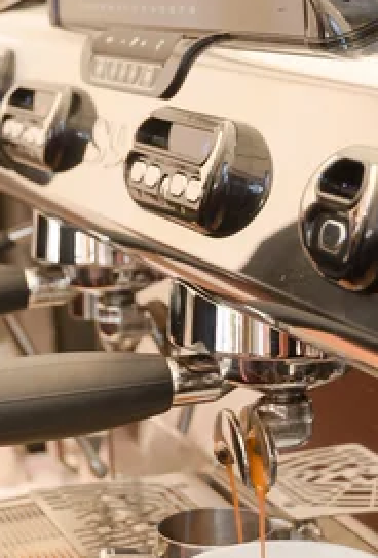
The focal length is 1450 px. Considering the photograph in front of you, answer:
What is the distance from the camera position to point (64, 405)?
2.31 ft

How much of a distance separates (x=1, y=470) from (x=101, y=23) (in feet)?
2.37

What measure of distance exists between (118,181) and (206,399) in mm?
122

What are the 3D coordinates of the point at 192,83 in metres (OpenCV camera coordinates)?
(0.00, -0.09, 0.68)

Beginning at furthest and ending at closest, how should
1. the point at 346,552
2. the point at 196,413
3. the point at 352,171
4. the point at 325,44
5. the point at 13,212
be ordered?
the point at 13,212 > the point at 196,413 > the point at 346,552 > the point at 325,44 > the point at 352,171

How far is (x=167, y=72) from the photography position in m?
0.71

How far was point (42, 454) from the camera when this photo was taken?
5.40ft

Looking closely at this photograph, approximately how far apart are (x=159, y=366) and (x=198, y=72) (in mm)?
155

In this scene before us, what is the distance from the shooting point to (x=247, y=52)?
650mm

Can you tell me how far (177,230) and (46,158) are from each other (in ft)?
0.73

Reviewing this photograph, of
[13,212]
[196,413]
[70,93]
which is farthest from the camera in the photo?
[13,212]

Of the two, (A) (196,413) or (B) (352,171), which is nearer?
(B) (352,171)

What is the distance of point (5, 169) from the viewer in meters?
0.99

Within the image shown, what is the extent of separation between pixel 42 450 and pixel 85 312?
0.65 metres

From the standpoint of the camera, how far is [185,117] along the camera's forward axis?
65 cm

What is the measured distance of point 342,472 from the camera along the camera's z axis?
0.99m

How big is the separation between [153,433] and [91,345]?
34 centimetres

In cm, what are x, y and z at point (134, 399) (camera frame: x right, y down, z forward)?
(-3, 6, 72)

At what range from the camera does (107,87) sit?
81 cm

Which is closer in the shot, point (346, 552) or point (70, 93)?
point (346, 552)

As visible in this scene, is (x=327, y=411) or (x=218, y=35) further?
(x=327, y=411)

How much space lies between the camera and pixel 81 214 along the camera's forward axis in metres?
0.81

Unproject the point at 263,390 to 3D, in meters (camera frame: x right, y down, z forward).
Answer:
(0.04, 0.05, 0.70)
